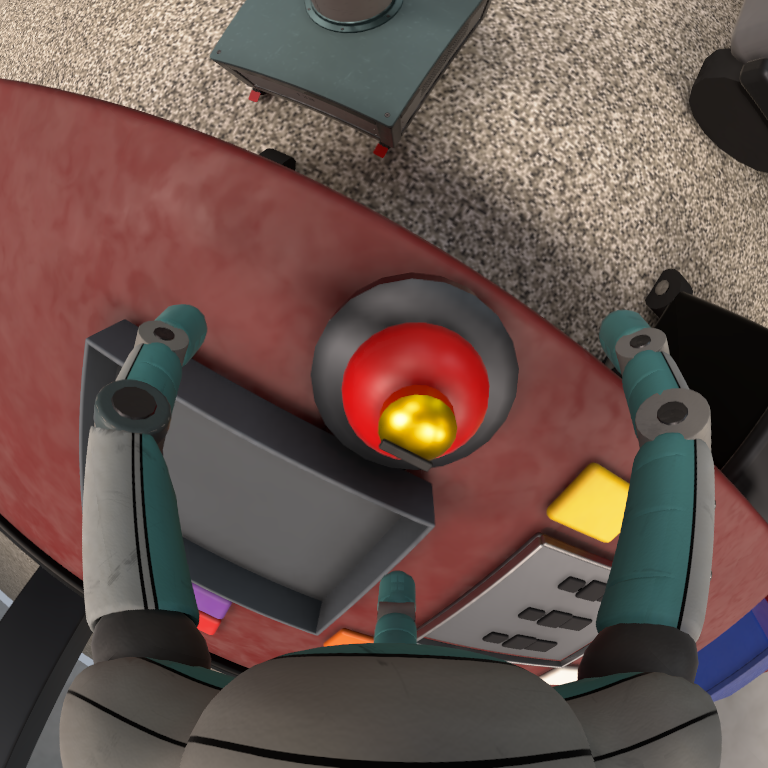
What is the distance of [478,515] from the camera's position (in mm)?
283

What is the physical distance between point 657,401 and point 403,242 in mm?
159

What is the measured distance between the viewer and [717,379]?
635mm

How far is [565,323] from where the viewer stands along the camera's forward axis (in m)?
1.058

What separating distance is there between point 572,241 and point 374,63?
72.8 cm

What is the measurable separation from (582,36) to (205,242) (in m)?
1.266

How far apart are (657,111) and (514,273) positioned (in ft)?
2.527

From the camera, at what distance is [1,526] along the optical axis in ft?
1.217

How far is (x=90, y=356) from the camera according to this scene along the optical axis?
19.7cm

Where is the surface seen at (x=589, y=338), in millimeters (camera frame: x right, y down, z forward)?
(655, -145, 1072)

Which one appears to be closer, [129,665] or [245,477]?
[129,665]

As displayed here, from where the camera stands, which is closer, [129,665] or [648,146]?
[129,665]

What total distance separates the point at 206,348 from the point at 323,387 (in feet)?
0.306

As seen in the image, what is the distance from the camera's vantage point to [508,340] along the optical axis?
0.196m

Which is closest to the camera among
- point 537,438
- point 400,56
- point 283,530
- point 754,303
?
point 537,438

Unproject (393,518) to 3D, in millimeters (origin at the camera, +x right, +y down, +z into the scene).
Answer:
(7, 106, 283)

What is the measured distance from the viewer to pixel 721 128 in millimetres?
635

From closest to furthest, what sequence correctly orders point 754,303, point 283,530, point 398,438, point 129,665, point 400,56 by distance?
1. point 129,665
2. point 398,438
3. point 283,530
4. point 400,56
5. point 754,303

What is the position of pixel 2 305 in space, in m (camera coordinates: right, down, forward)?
(-0.371, -0.076, 0.225)

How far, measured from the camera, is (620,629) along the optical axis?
46mm

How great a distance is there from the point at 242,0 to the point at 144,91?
42.9 centimetres

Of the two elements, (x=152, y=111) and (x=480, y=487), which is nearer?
(x=480, y=487)

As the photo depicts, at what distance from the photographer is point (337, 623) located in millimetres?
369
